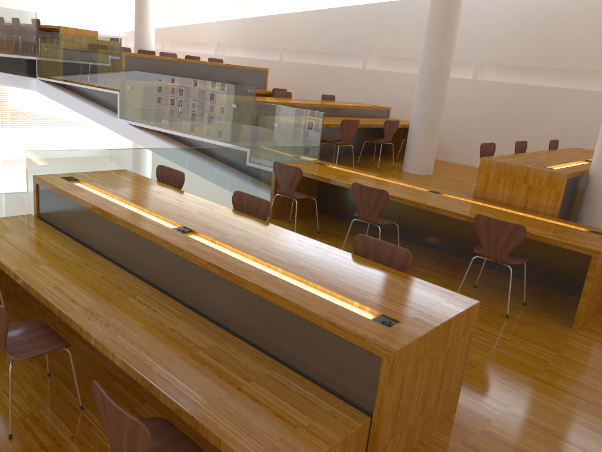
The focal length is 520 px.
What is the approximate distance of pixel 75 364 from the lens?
3.21 m

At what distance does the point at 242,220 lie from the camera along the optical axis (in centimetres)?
335

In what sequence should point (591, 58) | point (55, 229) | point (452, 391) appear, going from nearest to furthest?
point (452, 391) < point (55, 229) < point (591, 58)

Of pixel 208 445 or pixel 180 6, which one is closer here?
pixel 208 445

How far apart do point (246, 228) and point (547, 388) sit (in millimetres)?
1959

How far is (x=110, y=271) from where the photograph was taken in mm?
3117

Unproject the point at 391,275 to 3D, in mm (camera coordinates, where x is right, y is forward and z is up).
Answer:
(464, 2682, -253)

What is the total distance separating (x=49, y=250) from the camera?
10.9ft

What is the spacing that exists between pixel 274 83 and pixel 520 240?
28.2ft

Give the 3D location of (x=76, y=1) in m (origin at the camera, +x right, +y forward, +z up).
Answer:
(-6.14, 14.28, 6.14)

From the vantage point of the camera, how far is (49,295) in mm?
2732

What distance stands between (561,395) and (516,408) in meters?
0.36

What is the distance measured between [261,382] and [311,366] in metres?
0.22

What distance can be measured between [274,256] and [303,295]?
48cm

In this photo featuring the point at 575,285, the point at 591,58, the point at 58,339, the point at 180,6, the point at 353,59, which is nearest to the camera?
the point at 58,339

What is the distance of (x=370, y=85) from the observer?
976cm

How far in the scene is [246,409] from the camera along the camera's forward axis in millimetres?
2001

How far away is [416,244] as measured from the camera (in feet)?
17.5

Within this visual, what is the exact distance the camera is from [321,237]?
5.22 m

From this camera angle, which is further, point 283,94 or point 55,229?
point 283,94

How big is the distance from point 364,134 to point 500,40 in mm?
2511

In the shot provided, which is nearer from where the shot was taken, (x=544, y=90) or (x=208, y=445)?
(x=208, y=445)

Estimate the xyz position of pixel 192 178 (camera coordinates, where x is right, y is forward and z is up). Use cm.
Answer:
(-104, 498, 45)
